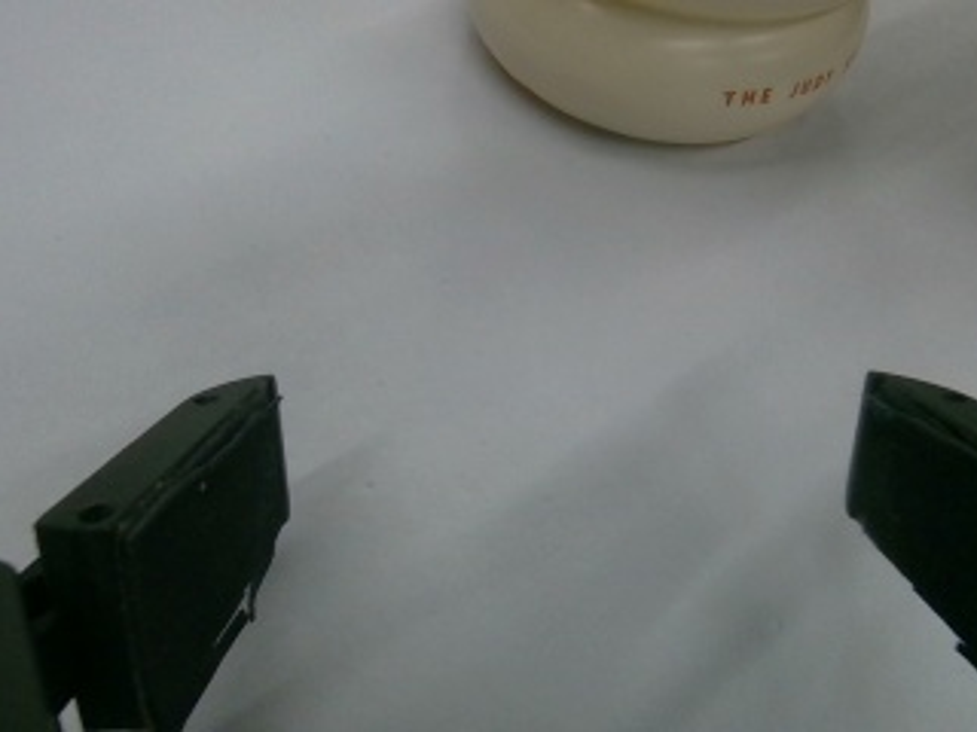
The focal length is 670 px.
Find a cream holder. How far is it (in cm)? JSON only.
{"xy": [694, 71], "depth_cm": 14.1}
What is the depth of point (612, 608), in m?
0.11
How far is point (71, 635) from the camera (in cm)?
5.8
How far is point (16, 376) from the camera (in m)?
0.12
